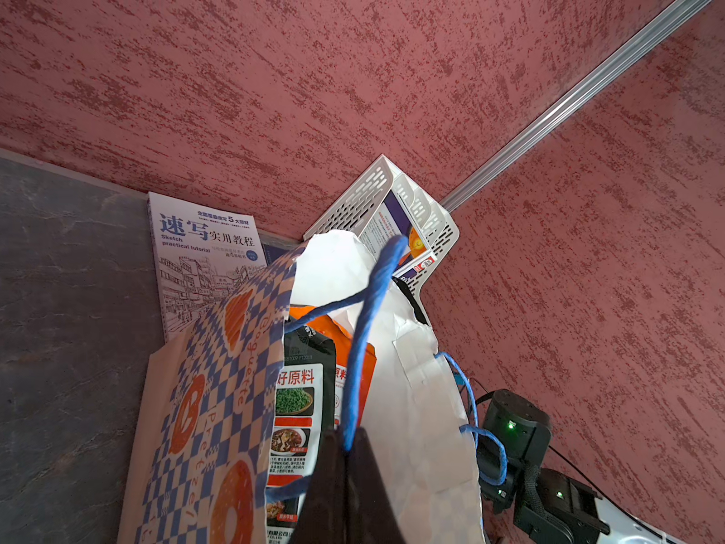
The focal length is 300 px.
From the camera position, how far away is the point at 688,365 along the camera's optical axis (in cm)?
59.9

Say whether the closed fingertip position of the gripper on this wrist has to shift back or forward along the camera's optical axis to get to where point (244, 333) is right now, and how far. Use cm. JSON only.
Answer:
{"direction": "forward", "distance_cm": 10.6}

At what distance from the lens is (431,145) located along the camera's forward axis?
70.1 cm

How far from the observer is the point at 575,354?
0.697m

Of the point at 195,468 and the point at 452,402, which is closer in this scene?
the point at 195,468

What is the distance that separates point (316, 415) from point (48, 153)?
50.2cm

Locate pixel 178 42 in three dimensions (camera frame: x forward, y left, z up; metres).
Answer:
(0.368, 0.231, 0.270)

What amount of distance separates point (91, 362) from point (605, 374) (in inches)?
34.52

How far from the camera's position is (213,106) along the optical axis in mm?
443

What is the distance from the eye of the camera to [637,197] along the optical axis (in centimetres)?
67.7

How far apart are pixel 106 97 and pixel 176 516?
466 millimetres

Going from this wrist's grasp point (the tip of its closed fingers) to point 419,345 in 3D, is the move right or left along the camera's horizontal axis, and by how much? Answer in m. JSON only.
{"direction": "right", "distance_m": 0.071}

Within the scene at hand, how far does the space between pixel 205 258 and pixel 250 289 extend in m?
0.317

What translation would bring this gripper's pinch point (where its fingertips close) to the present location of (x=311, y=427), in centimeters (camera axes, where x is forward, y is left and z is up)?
(19.3, 4.4, -8.8)

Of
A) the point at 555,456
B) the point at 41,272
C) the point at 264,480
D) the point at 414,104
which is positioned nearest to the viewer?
the point at 264,480

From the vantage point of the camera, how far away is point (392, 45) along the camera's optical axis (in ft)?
1.576

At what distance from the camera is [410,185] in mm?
696

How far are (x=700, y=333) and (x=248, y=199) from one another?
89.0 cm

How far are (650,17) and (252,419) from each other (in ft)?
3.296

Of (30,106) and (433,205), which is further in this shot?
(433,205)

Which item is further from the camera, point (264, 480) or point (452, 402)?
point (452, 402)

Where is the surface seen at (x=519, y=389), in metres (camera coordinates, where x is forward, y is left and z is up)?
(0.751, -0.372, -0.262)

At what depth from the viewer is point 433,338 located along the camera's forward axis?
1.201 feet

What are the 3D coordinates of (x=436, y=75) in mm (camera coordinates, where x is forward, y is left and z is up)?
(558, -132, 332)

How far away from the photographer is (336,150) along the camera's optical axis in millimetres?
603

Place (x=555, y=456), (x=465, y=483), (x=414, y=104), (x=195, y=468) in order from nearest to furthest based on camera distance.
1. (x=195, y=468)
2. (x=465, y=483)
3. (x=414, y=104)
4. (x=555, y=456)

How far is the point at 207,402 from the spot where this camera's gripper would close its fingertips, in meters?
0.155
